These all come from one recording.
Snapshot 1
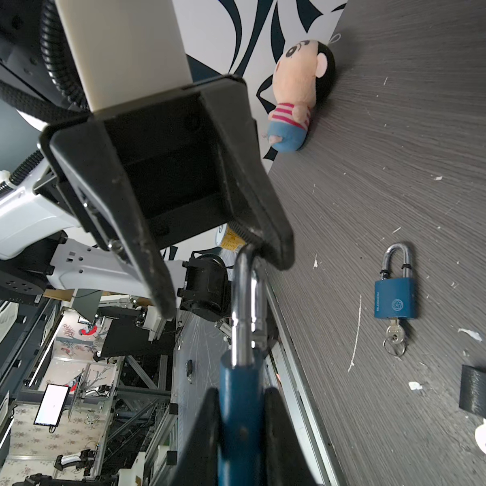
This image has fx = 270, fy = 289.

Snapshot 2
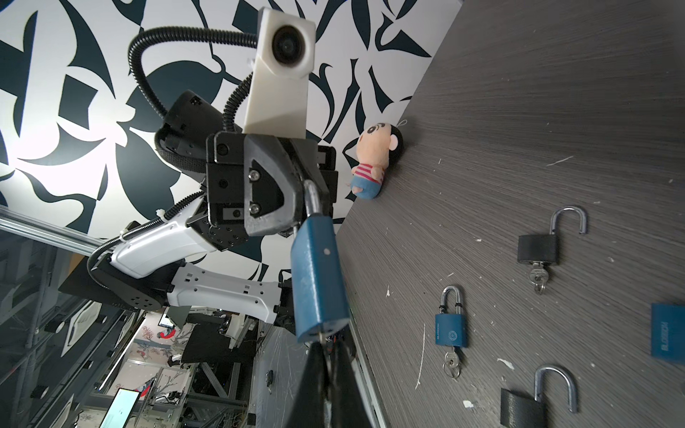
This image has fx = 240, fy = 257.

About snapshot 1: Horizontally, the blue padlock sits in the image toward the right.
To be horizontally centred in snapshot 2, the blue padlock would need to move left.
